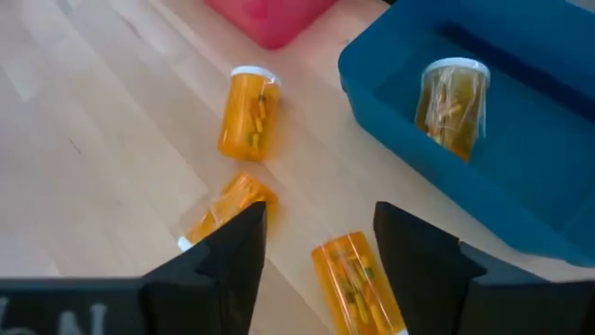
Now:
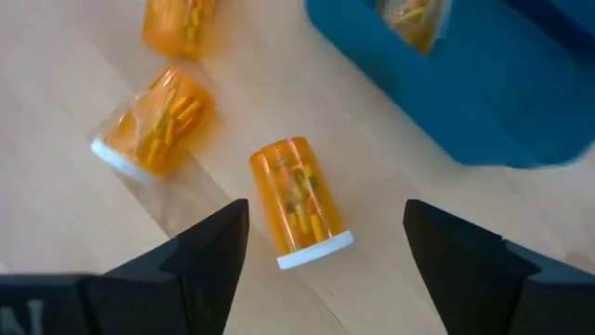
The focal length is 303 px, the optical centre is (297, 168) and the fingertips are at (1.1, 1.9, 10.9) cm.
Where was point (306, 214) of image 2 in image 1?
[366, 304]
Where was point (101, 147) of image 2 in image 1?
[186, 244]
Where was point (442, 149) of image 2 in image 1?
[497, 237]
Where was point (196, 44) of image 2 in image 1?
[260, 147]
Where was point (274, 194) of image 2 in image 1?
[334, 284]
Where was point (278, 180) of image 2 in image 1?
[337, 271]
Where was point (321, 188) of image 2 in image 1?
[378, 279]
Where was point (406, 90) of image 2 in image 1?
[453, 186]
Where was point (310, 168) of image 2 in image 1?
[366, 260]
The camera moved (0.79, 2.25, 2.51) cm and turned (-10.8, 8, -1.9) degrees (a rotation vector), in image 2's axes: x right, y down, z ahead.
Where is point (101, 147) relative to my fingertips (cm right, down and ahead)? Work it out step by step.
In image 1: (186, 244)
Lens distortion: small
Corrected for the turn = (186, 244) rotated by (10.8, -8, 1.9) degrees = (137, 184)
Disparity in y = 184 - 147 = 37 px
Pixels from centre = 184 - 168 = 16 px
Depth = (focal length * move down - pixels from centre * move ahead) / disparity = (303 * 2.25 - 16 * 2.51) / 37 = (681.75 - 40.16) / 37 = 641.59 / 37 = 17.3 cm
Right of the camera = (x - centre x) * depth / focal length = (101 - 297) * 17.3 / 303 = -11.2 cm
Down from the camera = (y - centre y) * depth / focal length = (147 - 168) * 17.3 / 303 = -1.2 cm
Offset = (right, down, depth) - fingertips = (-11.2, -1.2, 17.3) - (1.1, 1.9, 10.9) = (-12.3, -3.1, 6.4) cm
Between the fingers? no
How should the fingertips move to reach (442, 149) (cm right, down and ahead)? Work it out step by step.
In image 1: (497, 237)
Lens distortion: small
Corrected for the turn = (497, 237) rotated by (10.8, -8, 1.9) degrees = (436, 181)
Disparity in y = 181 - 149 = 32 px
Pixels from centre = 181 - 168 = 13 px
Depth = (focal length * move down - pixels from centre * move ahead) / disparity = (303 * 2.25 - 13 * 2.51) / 32 = (681.75 - 32.63) / 32 = 649.12 / 32 = 20.3 cm
Right of the camera ≈ 9.9 cm
Down from the camera ≈ -1.3 cm
Offset = (right, down, depth) - fingertips = (9.9, -1.3, 20.3) - (1.1, 1.9, 10.9) = (8.8, -3.2, 9.4) cm
Between the fingers? no
